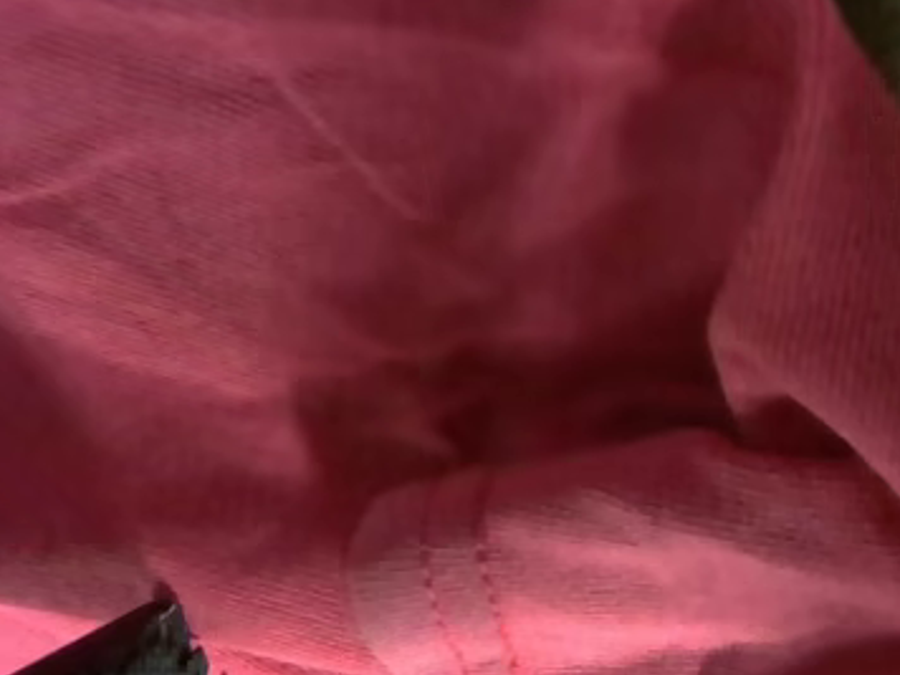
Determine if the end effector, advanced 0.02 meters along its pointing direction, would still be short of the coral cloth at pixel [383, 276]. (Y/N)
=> N.
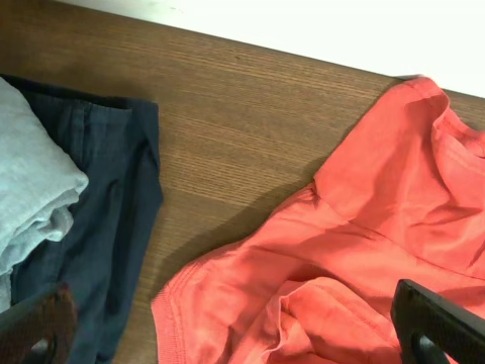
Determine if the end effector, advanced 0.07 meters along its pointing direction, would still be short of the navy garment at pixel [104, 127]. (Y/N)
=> Y.
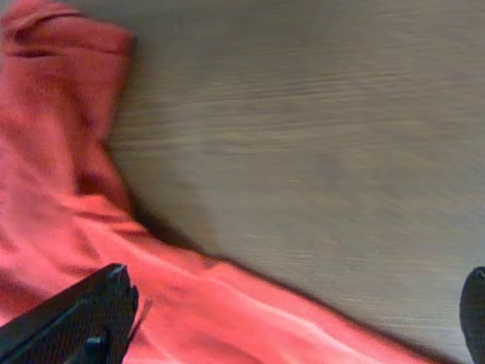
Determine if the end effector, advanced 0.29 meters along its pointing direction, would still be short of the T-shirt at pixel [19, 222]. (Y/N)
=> N.
